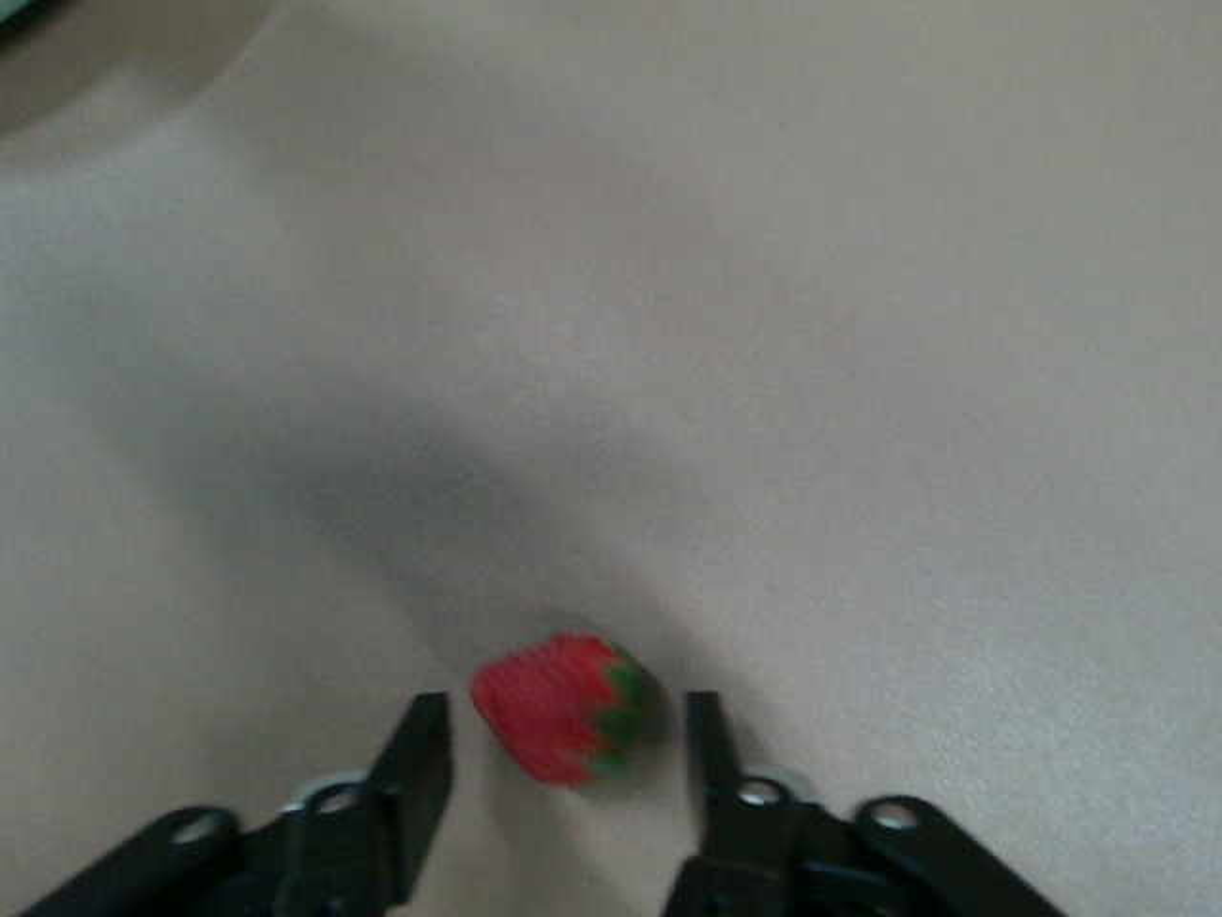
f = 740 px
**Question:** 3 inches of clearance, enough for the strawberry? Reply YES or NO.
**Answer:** YES

